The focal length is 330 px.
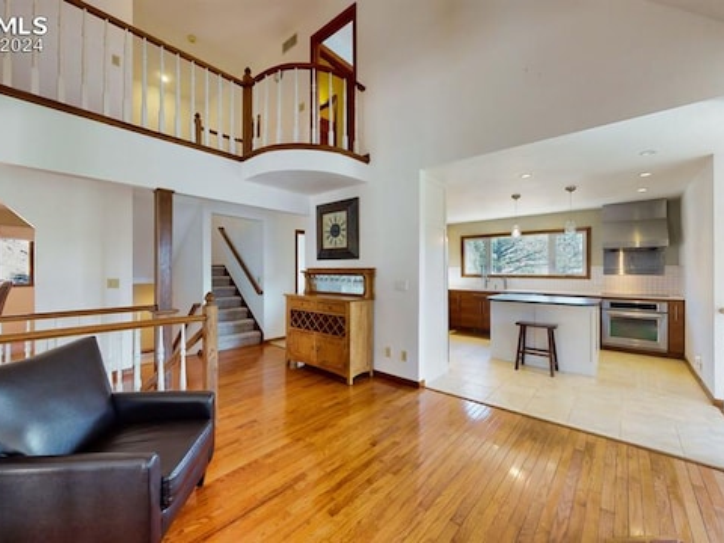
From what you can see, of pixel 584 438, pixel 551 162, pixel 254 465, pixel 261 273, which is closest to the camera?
pixel 254 465

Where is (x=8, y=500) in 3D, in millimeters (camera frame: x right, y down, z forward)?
(-1339, 863, 1156)

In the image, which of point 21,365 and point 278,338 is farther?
point 278,338

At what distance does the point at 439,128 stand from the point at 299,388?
3.21 metres

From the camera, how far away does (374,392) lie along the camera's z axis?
142 inches

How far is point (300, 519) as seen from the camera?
1732 mm

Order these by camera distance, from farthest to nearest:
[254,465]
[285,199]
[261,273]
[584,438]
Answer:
[261,273] → [285,199] → [584,438] → [254,465]

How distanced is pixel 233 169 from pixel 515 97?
299cm

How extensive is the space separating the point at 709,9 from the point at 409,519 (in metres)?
3.64

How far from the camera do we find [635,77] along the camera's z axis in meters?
2.58

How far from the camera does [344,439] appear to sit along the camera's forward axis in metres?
2.57

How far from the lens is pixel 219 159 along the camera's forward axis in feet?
11.9

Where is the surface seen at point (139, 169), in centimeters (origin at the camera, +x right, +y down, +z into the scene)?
(-212, -96, 299)

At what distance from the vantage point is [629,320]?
5364mm

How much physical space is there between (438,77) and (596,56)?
4.60 feet

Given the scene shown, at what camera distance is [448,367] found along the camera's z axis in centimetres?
452

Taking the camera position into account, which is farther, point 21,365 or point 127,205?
point 127,205

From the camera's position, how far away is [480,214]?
6580 millimetres

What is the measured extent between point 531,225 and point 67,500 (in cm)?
719

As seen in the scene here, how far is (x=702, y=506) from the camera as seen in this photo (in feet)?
6.50

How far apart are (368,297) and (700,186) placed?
12.6ft

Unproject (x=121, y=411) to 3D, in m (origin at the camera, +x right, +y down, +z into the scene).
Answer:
(-1.40, 0.81, 1.82)

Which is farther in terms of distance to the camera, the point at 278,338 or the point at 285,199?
the point at 278,338
